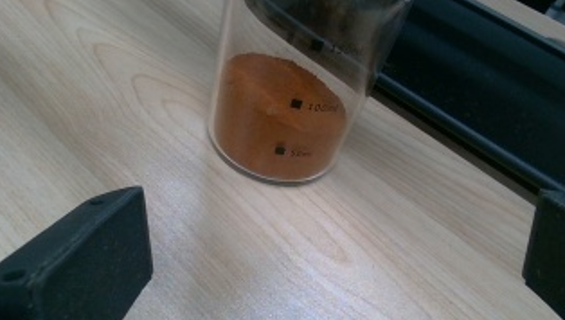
Question: point <483, 306> or point <265, 319> nearer to camera
Use a full sentence.
Answer: Between point <483, 306> and point <265, 319>, the one closer to the camera is point <265, 319>.

Question: How far off is point <555, 284> from whoever took this picture? Use a full sentence.
Answer: The z-distance from the camera to point <555, 284> is 8.0 cm.

Question: Is it point <346, 29> or point <96, 209> that's closer to the camera? Use a full sentence.
Answer: Of point <346, 29> and point <96, 209>, the camera is closer to point <96, 209>.

Question: So how far away from us is point <191, 15> in this picture? Use a full sentence.
Answer: The distance from the camera to point <191, 15> is 28.9 cm.

